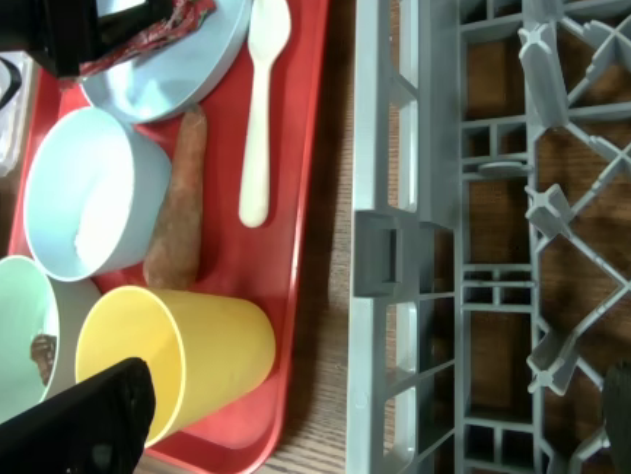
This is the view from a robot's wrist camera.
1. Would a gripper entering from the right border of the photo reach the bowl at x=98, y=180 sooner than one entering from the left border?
No.
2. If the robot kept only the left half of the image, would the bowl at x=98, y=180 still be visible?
Yes.
